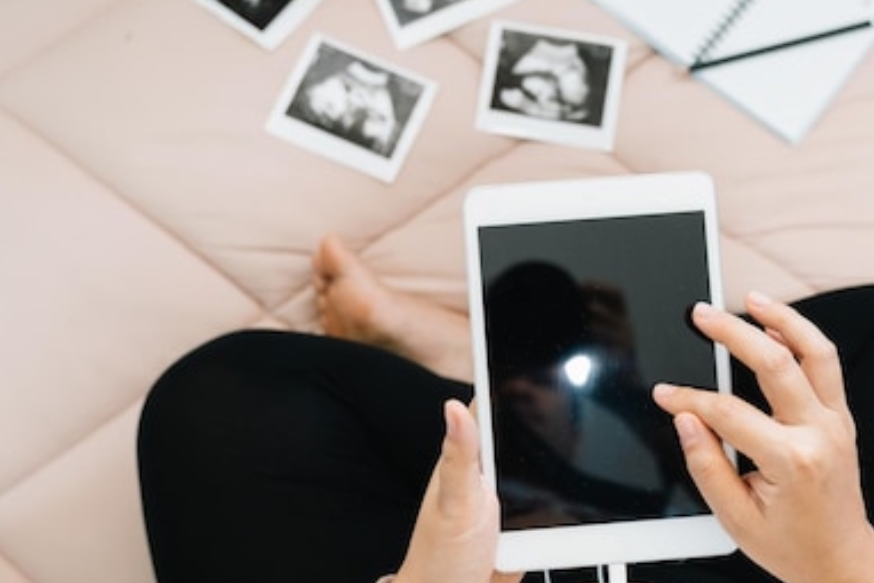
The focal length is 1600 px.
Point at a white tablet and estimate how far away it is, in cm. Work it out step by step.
Pixel: (593, 362)
Opposite edges: (589, 179), (593, 563)
Span in the image = √((593 - 589)² + (563 - 179)²) = 384 px
Real span ≈ 20.5 cm
Depth = focal length · real span / span in the image = 1600 · 20.5 / 384 = 85.4 cm
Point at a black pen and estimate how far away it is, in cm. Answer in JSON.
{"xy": [779, 46], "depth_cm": 109.5}
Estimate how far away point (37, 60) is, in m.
1.07
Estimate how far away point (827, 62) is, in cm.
109.5
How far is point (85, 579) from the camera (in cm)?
99.5
